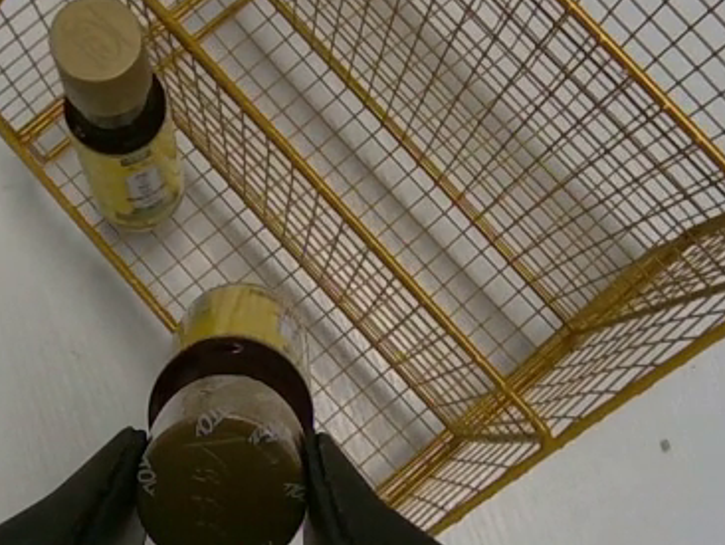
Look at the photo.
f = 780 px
Can you see the cap? Yes or no? Yes.
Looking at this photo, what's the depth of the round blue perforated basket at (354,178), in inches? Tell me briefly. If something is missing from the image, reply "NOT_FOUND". NOT_FOUND
Say the depth of the spot at (579,280). [inches] Tell me briefly. About 17.0 in from the camera.
Estimate the camera's range to the spot at (541,236). [inches] Tell me briefly. Somewhere near 17.0 in.
